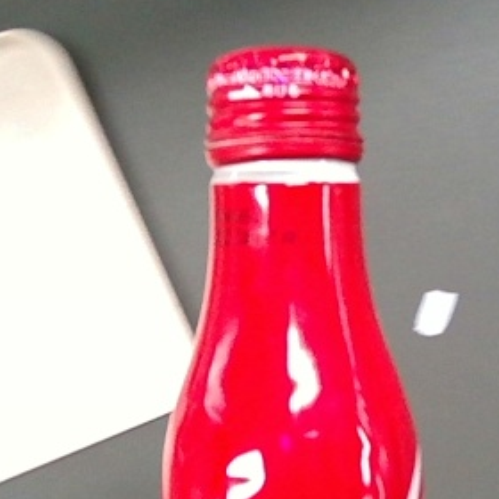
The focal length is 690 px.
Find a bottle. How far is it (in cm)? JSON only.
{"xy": [293, 457], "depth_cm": 11.4}
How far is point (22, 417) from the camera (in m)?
0.480
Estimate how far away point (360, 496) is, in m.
0.117
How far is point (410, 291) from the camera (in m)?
0.474
